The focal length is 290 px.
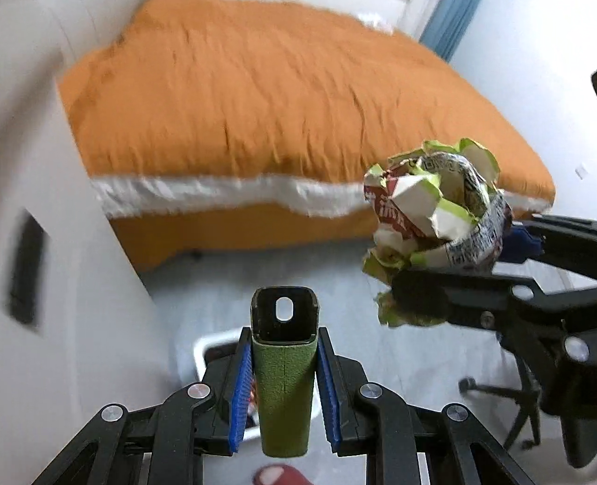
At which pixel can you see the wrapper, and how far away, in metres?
(434, 218), 0.085 metres

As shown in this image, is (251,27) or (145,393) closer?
(145,393)

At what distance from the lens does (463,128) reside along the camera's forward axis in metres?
0.84

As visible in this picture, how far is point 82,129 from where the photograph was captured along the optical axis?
426mm

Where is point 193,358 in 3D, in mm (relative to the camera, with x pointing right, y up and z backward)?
(-302, -331, -738)

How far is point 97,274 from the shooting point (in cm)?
27.0

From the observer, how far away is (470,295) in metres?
0.07

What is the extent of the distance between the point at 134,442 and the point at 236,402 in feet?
0.11

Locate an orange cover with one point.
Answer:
(280,97)

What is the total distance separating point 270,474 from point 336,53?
1385 millimetres

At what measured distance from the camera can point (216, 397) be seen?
73 mm

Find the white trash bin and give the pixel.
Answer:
(205, 354)

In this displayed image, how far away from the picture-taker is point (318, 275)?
983mm

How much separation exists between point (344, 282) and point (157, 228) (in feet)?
2.12

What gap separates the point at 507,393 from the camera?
0.79 metres

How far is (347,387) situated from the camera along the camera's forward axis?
81 mm

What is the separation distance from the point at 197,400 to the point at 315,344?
50mm

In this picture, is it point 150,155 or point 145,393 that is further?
point 150,155

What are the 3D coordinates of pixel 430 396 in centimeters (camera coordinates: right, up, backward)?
(47.7, -52.8, -82.8)

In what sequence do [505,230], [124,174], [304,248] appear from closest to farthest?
[505,230]
[124,174]
[304,248]
